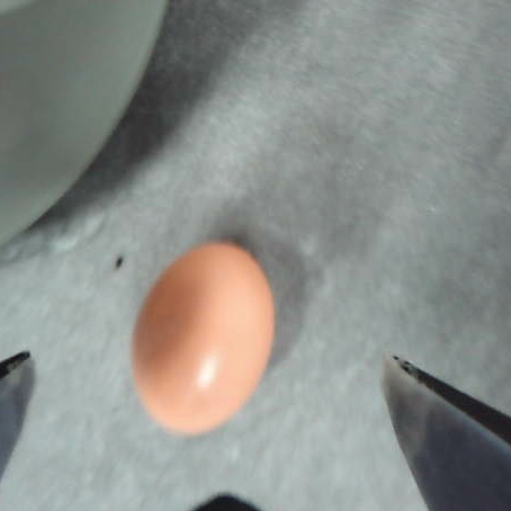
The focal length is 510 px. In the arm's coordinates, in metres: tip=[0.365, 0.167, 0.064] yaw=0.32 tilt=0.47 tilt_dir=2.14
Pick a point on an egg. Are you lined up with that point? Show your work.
Egg: at (205, 337)
Going straight down, the gripper lands at: (224, 362)
Error right in the picture ≈ -0.005 m
Error up in the picture ≈ 0.007 m
Picture right, in the arm's axes = (cos(yaw), sin(yaw)) = (cos(0.32), sin(0.32)) = (0.949, 0.315)
Picture up, in the arm's axes = (-sin(yaw), cos(yaw)) = (-0.315, 0.949)
Move = error right × picture right + error up × picture up = -0.005 × (0.949, 0.315) + 0.007 × (-0.315, 0.949) = (-0.007, 0.005) m
Goal = tip + move = (0.365, 0.167) + (-0.007, 0.005) = (0.358, 0.172) m
Length of the move = √((-0.007)² + 0.005²) = 0.009 m
Lined up (within 0.02 m)? 0.009 < 0.02, so yes
